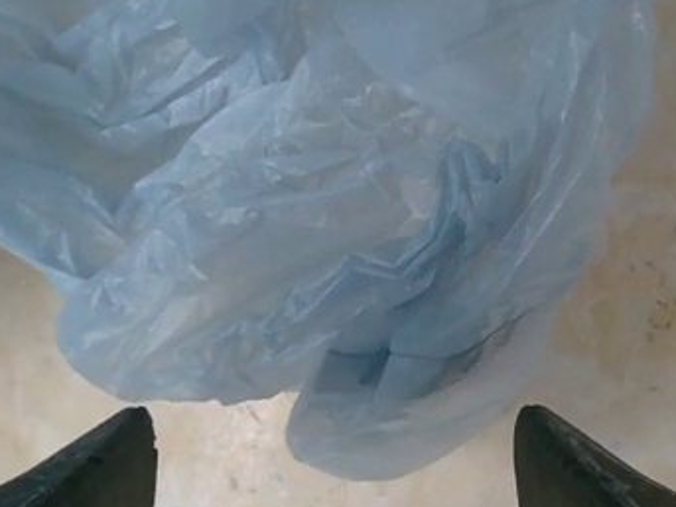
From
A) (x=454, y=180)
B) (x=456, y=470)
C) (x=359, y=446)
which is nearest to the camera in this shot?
(x=454, y=180)

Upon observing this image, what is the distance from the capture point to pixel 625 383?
0.225m

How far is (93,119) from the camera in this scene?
27.3 cm

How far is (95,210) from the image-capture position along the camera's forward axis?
26.0 centimetres

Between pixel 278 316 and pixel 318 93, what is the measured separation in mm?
53

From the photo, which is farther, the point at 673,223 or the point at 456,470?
the point at 456,470

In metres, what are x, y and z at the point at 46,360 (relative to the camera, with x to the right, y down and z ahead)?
(-0.110, 0.040, 0.322)

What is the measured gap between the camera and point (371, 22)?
0.203m

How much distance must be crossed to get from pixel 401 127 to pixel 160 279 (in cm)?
6.7

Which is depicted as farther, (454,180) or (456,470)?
(456,470)

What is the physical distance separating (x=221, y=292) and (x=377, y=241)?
39mm

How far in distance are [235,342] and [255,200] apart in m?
0.035

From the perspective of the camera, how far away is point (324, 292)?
198 mm

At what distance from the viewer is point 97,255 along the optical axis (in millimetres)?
252

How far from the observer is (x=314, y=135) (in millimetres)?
198

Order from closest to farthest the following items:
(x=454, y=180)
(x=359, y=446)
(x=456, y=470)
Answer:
(x=454, y=180) < (x=359, y=446) < (x=456, y=470)

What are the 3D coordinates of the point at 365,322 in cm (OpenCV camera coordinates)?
(0.7, 1.6, 20.0)

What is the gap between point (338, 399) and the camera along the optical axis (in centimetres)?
20.8

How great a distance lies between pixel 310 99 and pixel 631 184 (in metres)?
0.091

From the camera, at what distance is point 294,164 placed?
0.197 meters

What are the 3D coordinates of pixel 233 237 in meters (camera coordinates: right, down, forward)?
(-0.024, -0.003, 0.197)

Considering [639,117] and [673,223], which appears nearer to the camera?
[639,117]

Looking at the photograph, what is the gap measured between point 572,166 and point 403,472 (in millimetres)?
97
